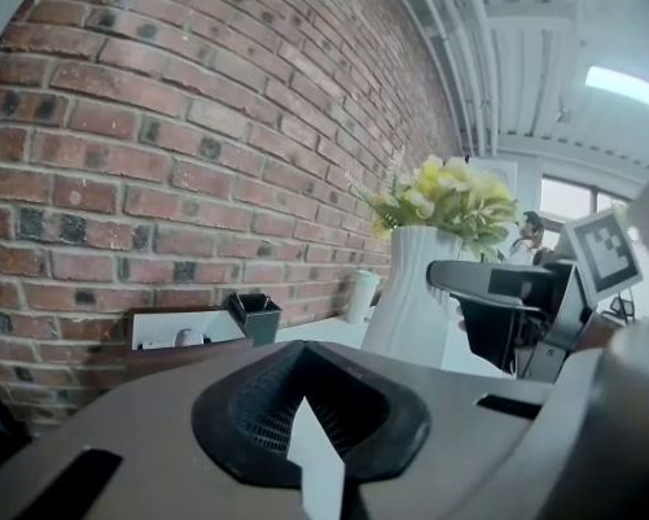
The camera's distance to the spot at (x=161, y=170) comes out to 9.1 inches.
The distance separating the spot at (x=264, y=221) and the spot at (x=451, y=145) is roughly 87.0 inches.
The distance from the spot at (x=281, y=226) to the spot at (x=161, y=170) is 11.0 inches.
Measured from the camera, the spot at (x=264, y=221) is 16.3 inches away.
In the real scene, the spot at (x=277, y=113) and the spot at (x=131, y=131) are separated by 11.4 inches, point to point.
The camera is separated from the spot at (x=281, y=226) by 17.9 inches.
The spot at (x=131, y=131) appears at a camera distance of 6.9 inches.
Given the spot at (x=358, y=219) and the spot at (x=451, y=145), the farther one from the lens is the spot at (x=451, y=145).
